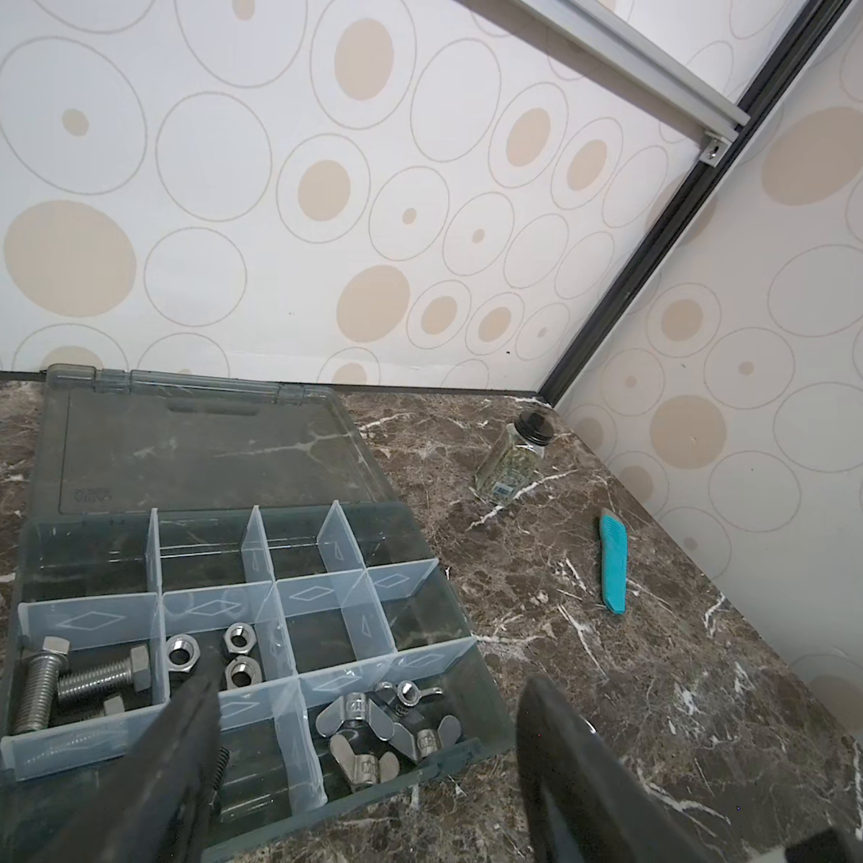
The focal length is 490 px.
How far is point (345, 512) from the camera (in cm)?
42.5
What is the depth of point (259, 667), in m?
0.332
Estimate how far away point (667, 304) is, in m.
0.750
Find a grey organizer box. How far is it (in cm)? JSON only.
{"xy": [249, 811], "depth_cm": 28.4}
